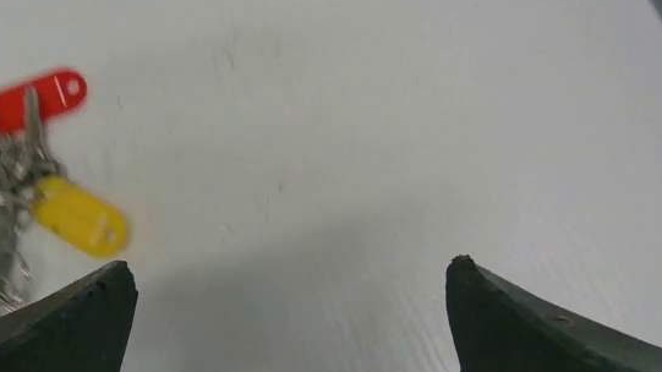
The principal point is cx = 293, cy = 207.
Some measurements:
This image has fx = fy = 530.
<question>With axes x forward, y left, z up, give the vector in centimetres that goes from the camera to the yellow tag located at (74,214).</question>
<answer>[20.9, 8.7, -0.3]</answer>
